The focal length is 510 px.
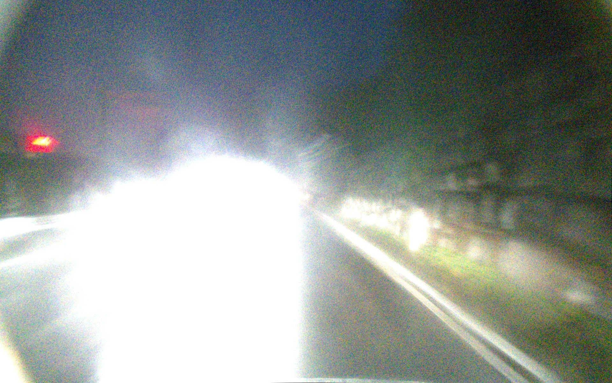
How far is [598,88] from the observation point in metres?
6.13

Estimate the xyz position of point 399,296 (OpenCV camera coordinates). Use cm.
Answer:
(128, 150, 749)

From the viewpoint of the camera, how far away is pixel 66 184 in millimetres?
15747

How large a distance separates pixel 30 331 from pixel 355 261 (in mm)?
6899

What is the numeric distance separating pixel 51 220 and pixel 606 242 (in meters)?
11.5

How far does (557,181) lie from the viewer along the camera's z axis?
6727 millimetres

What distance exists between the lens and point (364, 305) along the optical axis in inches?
273

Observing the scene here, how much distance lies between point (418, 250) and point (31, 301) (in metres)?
7.53

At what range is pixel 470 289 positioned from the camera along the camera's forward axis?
284 inches

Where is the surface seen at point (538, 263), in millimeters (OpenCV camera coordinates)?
(3034, 958, 6875)

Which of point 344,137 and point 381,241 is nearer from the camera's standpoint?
point 381,241

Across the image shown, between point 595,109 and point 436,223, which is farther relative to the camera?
point 436,223

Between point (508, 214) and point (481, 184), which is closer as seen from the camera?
point (508, 214)

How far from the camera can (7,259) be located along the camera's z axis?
35.0 ft

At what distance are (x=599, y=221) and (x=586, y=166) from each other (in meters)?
0.75

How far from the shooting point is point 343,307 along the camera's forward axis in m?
6.82

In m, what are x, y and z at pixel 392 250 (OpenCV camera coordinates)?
(1.93, 1.39, 12.14)

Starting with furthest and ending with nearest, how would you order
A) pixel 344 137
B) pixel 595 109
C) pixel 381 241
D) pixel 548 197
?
pixel 344 137
pixel 381 241
pixel 548 197
pixel 595 109

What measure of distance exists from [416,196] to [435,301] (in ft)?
15.7

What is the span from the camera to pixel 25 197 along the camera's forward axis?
13430 millimetres

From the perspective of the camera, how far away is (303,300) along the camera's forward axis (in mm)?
7263

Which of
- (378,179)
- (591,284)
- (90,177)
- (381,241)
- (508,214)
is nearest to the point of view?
(591,284)

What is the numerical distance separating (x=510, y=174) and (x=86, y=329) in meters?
6.54
